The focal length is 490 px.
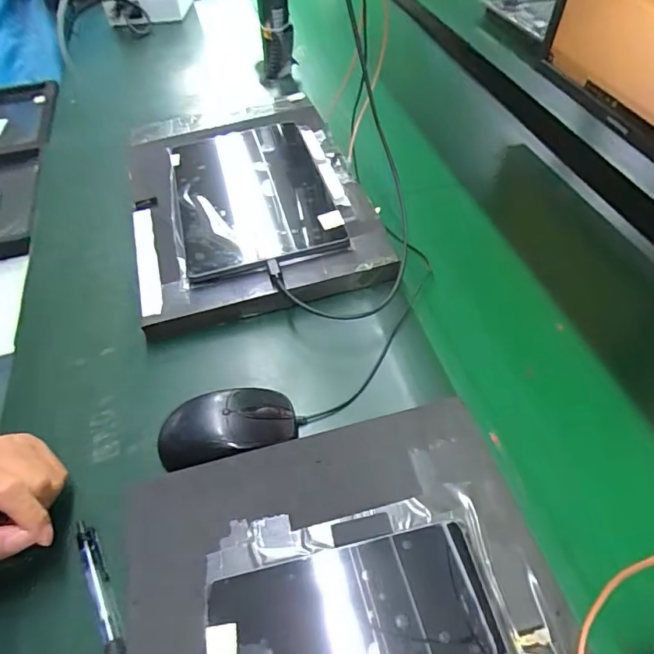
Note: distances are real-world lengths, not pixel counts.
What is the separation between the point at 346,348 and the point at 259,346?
0.276 feet

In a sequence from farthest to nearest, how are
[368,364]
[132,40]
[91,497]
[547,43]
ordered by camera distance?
[132,40]
[547,43]
[368,364]
[91,497]

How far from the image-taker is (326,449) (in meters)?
0.37

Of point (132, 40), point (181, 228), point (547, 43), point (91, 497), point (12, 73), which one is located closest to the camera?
point (91, 497)

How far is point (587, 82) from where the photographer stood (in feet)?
2.01

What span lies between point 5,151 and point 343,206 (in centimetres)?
71.8

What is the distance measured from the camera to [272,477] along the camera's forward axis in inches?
13.97

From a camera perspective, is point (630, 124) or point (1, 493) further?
point (630, 124)

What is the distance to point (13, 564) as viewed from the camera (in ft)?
1.17

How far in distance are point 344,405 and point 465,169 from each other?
43.4 cm

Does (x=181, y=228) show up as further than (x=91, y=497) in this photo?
Yes

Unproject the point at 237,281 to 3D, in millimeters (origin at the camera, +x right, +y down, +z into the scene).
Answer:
(-86, -44, 477)

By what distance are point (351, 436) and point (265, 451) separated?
2.57 inches

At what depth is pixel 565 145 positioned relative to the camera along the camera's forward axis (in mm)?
714

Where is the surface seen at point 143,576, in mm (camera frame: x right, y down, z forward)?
(-120, 164, 324)

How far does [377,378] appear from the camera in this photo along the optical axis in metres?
0.44

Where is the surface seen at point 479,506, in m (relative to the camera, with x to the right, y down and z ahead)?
(0.104, 0.122, 0.337)

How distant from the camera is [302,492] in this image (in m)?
0.35

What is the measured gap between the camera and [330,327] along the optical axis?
47.6cm

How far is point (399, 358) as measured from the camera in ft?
1.47

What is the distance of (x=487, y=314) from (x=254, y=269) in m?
0.23

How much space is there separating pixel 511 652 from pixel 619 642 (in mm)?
85

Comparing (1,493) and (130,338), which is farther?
(130,338)
